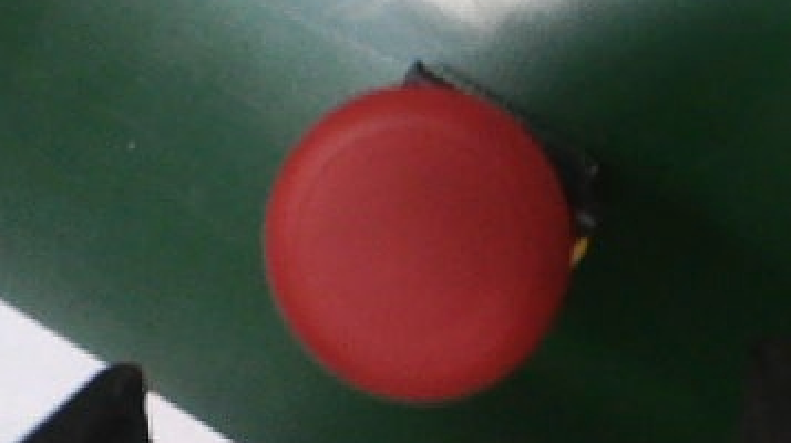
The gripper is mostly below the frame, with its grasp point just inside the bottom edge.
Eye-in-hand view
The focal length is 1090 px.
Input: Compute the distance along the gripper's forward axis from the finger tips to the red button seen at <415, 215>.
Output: About 0.8 in, forward only.
